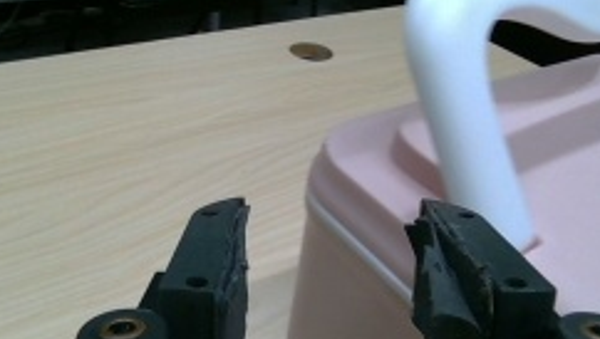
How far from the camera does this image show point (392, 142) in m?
0.183

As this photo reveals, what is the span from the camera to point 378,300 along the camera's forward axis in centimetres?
17.2

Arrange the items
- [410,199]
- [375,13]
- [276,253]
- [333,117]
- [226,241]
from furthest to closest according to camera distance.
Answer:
[375,13] → [333,117] → [276,253] → [410,199] → [226,241]

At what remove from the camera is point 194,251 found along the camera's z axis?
8.3cm

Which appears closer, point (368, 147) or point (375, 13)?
point (368, 147)

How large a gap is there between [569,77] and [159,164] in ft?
0.923

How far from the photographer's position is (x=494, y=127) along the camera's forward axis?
13.9 centimetres

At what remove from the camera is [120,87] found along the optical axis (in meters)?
0.495

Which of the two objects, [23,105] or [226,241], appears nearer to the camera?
[226,241]

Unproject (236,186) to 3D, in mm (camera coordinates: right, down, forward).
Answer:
(-47, 13, 397)

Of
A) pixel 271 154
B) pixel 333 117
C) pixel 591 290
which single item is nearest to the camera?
pixel 591 290

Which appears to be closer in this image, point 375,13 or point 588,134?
point 588,134

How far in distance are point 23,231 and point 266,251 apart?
153mm

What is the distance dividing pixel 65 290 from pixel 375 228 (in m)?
0.210

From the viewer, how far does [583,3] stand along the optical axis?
0.175 metres

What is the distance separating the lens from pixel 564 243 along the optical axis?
148 millimetres

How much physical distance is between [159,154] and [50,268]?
13.4 centimetres

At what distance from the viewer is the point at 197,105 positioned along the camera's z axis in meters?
0.486

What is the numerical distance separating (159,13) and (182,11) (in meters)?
0.058

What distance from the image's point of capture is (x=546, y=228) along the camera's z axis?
0.497ft

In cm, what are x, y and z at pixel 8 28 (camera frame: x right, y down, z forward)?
(-99.4, -47.9, 185.1)

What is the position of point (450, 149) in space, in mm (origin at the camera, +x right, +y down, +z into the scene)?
(38, -5, 138)

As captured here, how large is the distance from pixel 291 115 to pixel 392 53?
20.8cm
